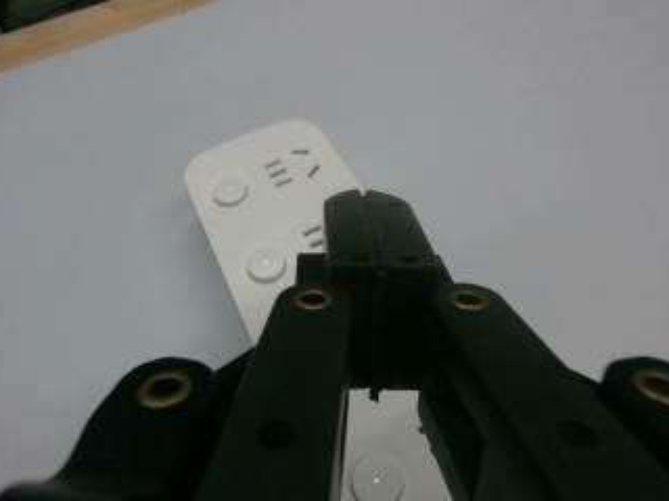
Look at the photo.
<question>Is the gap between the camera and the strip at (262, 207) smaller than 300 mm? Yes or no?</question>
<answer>Yes</answer>
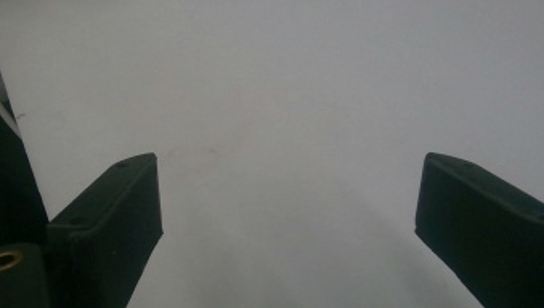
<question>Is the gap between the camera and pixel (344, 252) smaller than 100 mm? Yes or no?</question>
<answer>No</answer>
